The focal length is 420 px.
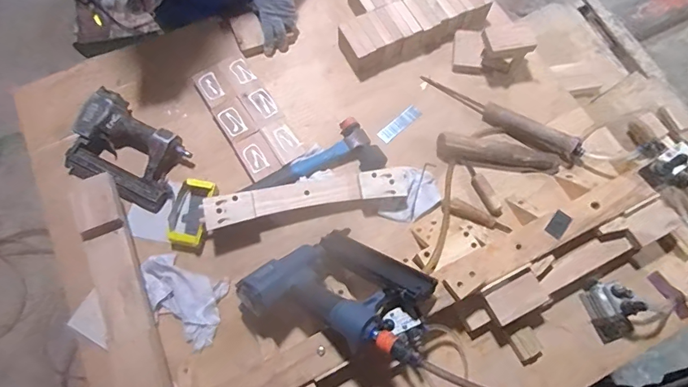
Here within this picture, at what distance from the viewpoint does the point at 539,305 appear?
2.317ft

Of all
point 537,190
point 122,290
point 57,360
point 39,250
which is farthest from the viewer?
point 39,250

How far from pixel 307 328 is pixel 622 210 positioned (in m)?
0.59

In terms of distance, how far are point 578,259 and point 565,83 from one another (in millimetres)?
1118

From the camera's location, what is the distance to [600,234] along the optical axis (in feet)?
2.44

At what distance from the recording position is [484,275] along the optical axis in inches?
26.77

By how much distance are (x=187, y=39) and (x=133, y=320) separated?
62.3 cm

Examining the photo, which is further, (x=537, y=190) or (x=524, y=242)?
(x=537, y=190)

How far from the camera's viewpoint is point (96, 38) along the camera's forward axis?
1.70 meters

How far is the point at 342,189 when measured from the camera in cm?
78.7

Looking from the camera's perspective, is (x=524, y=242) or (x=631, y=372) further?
(x=631, y=372)

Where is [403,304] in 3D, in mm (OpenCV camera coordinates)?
(91, 171, 645)

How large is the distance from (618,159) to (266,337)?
743 mm

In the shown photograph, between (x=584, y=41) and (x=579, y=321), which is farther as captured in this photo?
(x=584, y=41)

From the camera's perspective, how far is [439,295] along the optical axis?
2.229 ft

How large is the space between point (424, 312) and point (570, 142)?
1.481 ft

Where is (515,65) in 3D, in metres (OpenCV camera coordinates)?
(0.375, -0.280, 0.914)

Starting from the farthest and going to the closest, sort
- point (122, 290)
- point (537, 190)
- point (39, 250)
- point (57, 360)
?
point (39, 250) → point (57, 360) → point (537, 190) → point (122, 290)

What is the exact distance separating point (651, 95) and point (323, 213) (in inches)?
61.64

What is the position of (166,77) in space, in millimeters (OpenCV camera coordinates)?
(-386, -252, 906)

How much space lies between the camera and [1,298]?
63.92 inches

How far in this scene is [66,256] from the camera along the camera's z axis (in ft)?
5.20

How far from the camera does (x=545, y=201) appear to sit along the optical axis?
0.81 meters
